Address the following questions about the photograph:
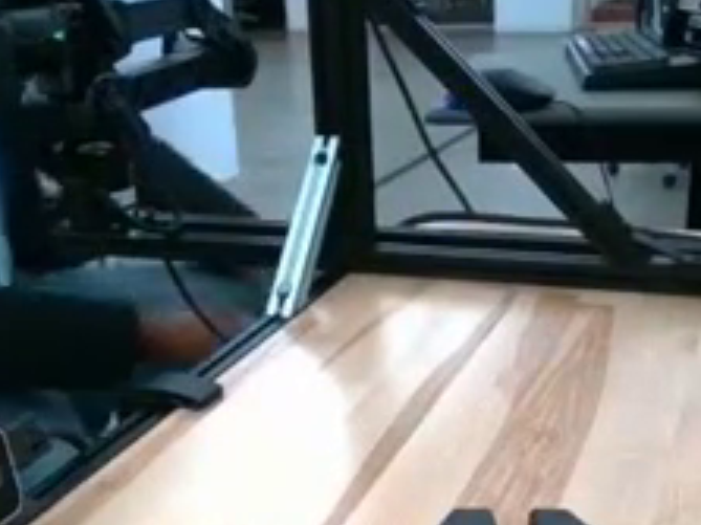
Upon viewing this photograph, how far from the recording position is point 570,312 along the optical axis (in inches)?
27.78

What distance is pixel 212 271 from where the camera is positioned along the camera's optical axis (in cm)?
88.7

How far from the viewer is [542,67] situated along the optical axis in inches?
52.89

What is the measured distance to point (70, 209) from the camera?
3.017 feet

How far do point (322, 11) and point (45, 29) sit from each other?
205 millimetres

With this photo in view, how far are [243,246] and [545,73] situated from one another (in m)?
0.612

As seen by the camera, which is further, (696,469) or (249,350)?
(249,350)

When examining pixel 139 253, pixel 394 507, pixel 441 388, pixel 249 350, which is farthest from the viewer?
pixel 139 253

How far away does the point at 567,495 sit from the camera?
46.8 cm

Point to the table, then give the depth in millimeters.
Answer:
(444, 454), 518 millimeters

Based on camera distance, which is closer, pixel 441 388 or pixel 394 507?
pixel 394 507

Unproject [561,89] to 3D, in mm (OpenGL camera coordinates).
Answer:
(249, 200, -1219)

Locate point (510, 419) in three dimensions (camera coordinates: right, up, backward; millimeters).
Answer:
(88, -86, -550)

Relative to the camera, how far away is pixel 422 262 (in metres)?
0.804

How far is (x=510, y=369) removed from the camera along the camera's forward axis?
618mm

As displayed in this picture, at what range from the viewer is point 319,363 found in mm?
640

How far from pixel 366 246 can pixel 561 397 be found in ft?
0.928

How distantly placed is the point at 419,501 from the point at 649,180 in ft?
2.595
